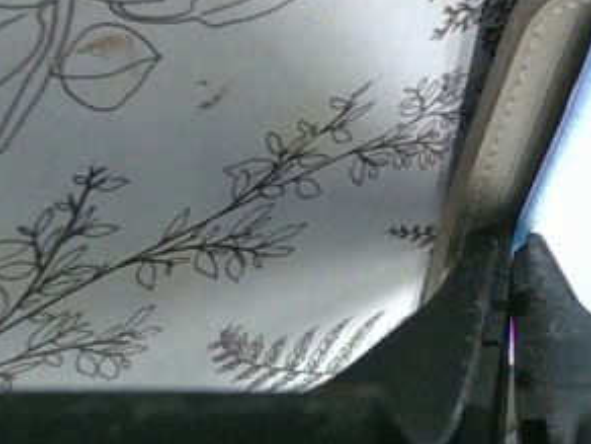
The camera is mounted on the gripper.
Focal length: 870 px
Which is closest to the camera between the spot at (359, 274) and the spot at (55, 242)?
It's the spot at (55, 242).

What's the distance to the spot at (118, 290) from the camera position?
The spot at (118, 290) sits about 10.8 cm away.

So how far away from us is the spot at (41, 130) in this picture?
Estimated at 8.7 cm.

